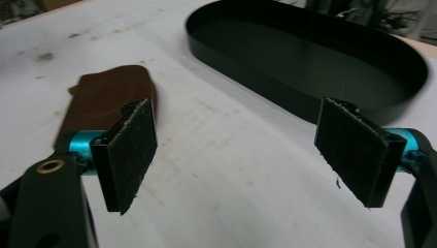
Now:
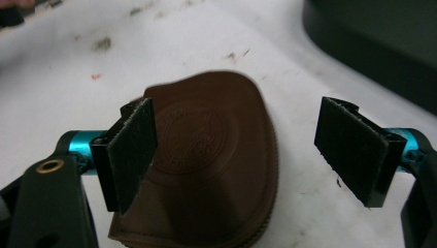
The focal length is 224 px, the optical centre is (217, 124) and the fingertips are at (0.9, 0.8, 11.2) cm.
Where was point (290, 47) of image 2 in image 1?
[179, 56]
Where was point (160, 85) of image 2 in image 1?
[91, 74]
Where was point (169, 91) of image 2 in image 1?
[97, 76]
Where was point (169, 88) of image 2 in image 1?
[98, 75]
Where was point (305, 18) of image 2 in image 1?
[189, 41]
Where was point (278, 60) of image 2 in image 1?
[171, 63]
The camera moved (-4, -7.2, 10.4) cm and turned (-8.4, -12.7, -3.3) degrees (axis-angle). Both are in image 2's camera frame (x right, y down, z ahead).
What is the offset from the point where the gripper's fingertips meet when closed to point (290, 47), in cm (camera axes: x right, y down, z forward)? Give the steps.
Match in image 1: (179, 56)
Lens distortion: small
With the camera's turn undone = (179, 56) rotated by (8.4, 12.7, 3.3) degrees = (233, 18)
Shift in x = 233 - 290 = -57 px
Pixels from centre = 233 - 217 = 16 px
Depth = (focal length * move right - pixels from centre * move ahead) / shift = (224 * (-4) - 16 * 10.4) / (-57) = (-896 - 166.4) / (-57) = -1062.4 / (-57) = 18.6 cm
Right of the camera = (x - centre x) * depth / focal length = (290 - 217) * 18.6 / 224 = 6.1 cm
Down from the camera = (y - centre y) * depth / focal length = (47 - 124) * 18.6 / 224 = -6.4 cm
From the fingertips = (right, down, depth) - fingertips = (6.1, -6.4, 18.6) - (0.9, 0.8, 11.2) = (5.2, -7.2, 7.4) cm
Between the fingers? no
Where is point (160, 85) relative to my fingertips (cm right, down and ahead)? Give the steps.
Match in image 1: (91, 74)
Lens distortion: small
With the camera's turn undone = (91, 74) rotated by (8.4, 12.7, 3.3) degrees = (150, 39)
Shift in y = 39 - 85 = -46 px
Pixels from centre = 39 - 124 = -85 px
Depth = (focal length * move down - pixels from centre * move ahead) / shift = (224 * (-7.2) - (-85) * 10.4) / (-46) = (-1612.8 - (-884)) / (-46) = -728.8 / (-46) = 15.8 cm
Right of the camera = (x - centre x) * depth / focal length = (160 - 217) * 15.8 / 224 = -4.0 cm
Down from the camera = (y - centre y) * depth / focal length = (85 - 124) * 15.8 / 224 = -2.8 cm
From the fingertips = (right, down, depth) - fingertips = (-4.0, -2.8, 15.8) - (0.9, 0.8, 11.2) = (-4.9, -3.6, 4.6) cm
Between the fingers? no
